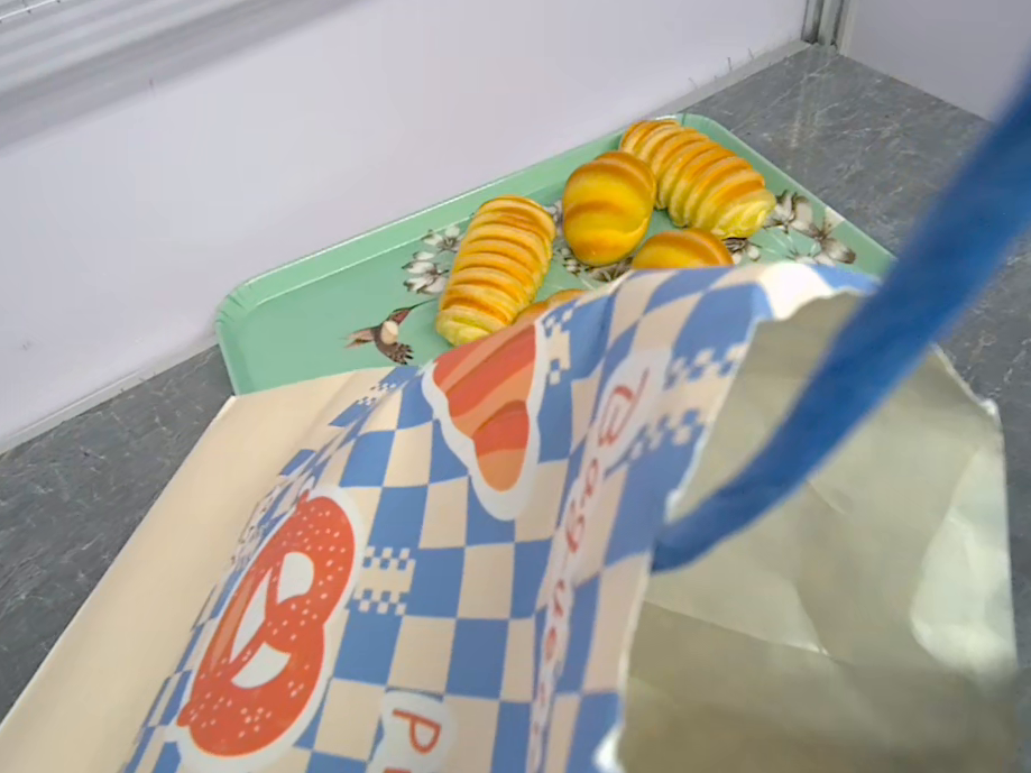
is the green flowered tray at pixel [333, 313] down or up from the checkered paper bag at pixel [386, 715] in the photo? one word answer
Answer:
up
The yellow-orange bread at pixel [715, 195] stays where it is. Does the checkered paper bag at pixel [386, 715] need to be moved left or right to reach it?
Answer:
right
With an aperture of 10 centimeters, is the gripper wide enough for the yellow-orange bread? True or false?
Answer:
true
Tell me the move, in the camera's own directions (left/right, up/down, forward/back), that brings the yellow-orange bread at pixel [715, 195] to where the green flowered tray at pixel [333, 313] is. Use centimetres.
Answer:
left 28.7 centimeters, down 7.7 centimeters and forward 2.3 centimeters
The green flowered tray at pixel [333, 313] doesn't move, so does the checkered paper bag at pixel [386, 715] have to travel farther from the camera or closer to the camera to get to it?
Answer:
farther
